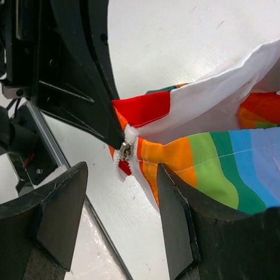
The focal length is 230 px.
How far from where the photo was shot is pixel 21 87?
162mm

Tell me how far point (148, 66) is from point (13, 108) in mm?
367

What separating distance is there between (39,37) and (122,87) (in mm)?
299

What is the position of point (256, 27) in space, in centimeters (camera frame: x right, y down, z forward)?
(18.0, -17.5, 35.9)

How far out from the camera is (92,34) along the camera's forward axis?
0.496 feet

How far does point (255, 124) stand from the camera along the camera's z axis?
305 millimetres

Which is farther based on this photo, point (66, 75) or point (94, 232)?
point (94, 232)

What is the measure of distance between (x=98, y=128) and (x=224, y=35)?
32.3 cm

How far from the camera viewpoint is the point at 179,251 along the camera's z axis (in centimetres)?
8.0

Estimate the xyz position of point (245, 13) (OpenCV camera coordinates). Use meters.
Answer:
(0.170, -0.203, 0.371)

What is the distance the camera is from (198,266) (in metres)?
0.067

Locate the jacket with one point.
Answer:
(218, 169)

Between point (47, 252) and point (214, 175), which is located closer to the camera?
point (47, 252)

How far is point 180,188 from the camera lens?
0.099 metres

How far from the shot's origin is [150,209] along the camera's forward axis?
1.209 ft

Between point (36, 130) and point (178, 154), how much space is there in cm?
43.1

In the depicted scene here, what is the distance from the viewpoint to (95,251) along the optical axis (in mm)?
392
